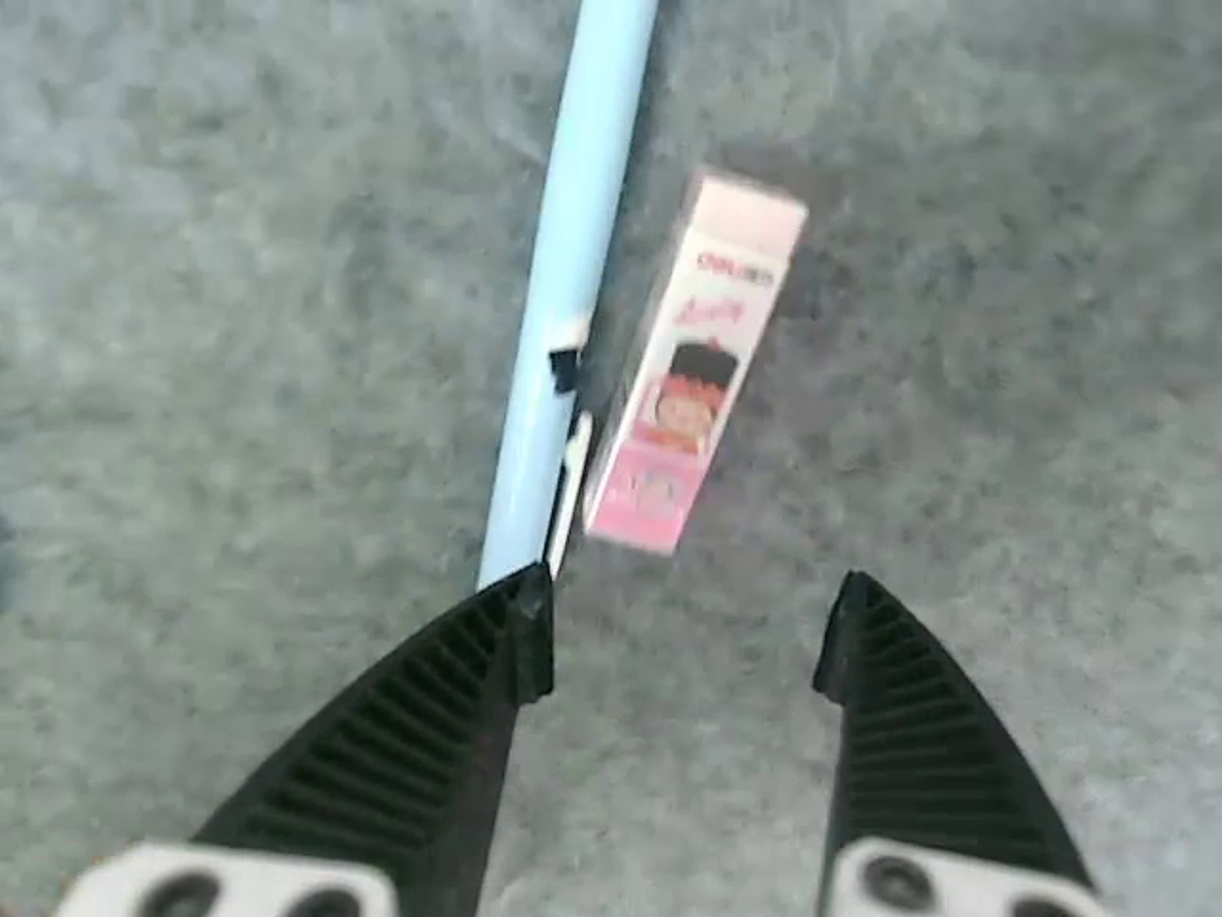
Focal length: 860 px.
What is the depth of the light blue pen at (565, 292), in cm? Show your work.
Actual size ≈ 1.1 cm
Opposite edges: (527, 285), (596, 299)
Size in pixels = sqrt((596 - 527)^2 + (299 - 285)^2) = 70 px
Distance = focal length * actual size / size in pixels = 860 * 1.1 / 70 = 13.5 cm
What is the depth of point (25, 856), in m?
0.20
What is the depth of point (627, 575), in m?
0.17
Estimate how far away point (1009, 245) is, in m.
0.14
